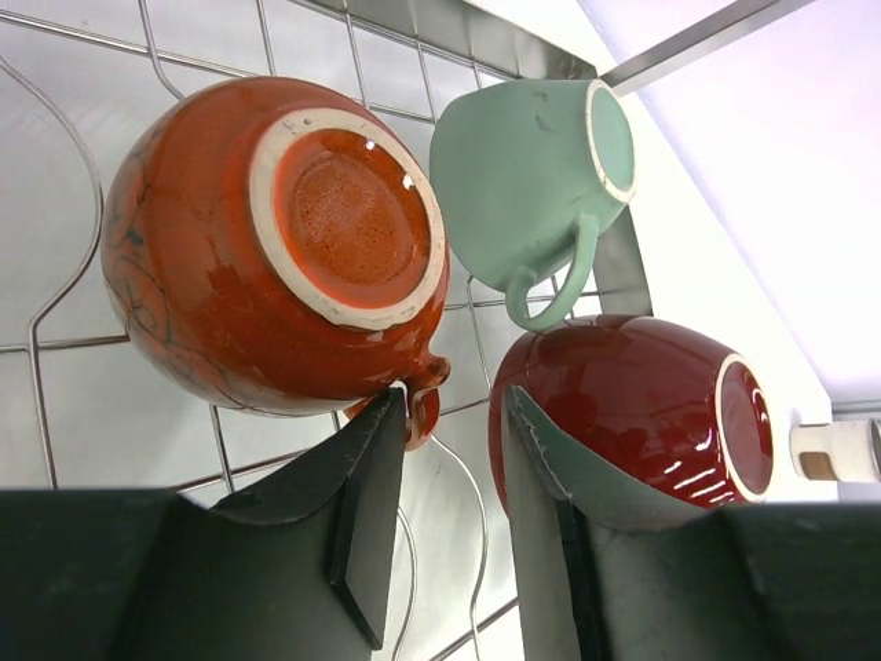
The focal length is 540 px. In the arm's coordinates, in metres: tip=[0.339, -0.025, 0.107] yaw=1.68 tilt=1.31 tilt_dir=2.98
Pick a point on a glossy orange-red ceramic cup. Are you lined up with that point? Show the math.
Glossy orange-red ceramic cup: pixel (277, 262)
Spot straight below the gripper: (448, 401)
Gap right in the image ≈ -0.064 m
Gap up in the image ≈ 0.013 m
Image right, in the arm's axes = (cos(yaw), sin(yaw)) = (cos(1.68), sin(1.68)) = (-0.109, 0.994)
Image up, in the arm's axes = (-sin(yaw), cos(yaw)) = (-0.994, -0.109)
Move = gap right * image right + gap up * image up = -0.064 * (-0.109, 0.994) + 0.013 * (-0.994, -0.109) = (-0.006, -0.065) m
New position = tip + move = (0.339, -0.025) + (-0.006, -0.065) = (0.333, -0.090) m
Distance to move = sqrt((-0.006)^2 + (-0.065)^2) = 0.065 m
Lined up (within 0.02 m)? 0.065 >= 0.02, so no
